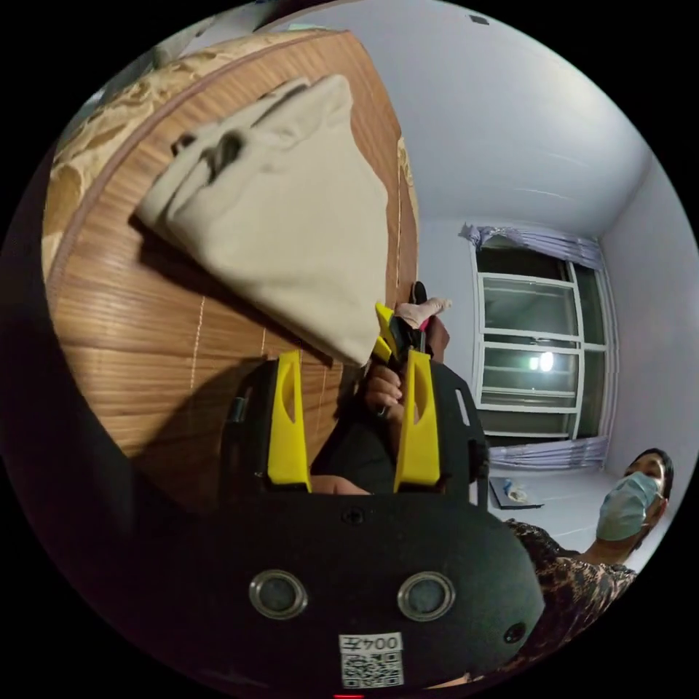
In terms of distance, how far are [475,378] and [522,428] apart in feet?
3.464

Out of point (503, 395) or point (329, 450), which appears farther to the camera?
point (503, 395)

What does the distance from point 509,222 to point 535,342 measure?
1.637 m

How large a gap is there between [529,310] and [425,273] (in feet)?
4.910

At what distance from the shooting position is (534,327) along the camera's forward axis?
2033 mm

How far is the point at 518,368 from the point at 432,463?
9.473ft

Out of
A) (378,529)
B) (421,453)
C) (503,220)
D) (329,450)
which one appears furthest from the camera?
(503,220)

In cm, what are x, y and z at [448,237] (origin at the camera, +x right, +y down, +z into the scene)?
(124.8, -156.6, 226.6)

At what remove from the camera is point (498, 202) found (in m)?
1.660

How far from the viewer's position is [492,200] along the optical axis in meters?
1.655

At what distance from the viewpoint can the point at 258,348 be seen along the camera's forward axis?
0.194 m

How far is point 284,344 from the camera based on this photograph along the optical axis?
9.01 inches

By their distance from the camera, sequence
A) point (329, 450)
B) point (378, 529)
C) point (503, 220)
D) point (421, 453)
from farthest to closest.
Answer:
point (503, 220), point (329, 450), point (421, 453), point (378, 529)

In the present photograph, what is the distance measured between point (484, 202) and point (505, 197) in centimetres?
27.4

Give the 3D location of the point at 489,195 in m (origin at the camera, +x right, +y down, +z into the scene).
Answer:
(1.551, -1.826, 1.587)

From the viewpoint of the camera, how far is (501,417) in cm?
215.1

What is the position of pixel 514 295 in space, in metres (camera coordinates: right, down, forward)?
(2.107, -0.802, 2.131)

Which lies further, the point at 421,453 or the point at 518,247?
the point at 518,247

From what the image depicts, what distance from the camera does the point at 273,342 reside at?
21.2 centimetres

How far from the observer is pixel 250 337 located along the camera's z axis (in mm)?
182

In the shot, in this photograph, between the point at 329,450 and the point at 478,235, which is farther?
the point at 478,235

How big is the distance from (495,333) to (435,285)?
958 millimetres

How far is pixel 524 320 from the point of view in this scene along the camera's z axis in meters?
2.082
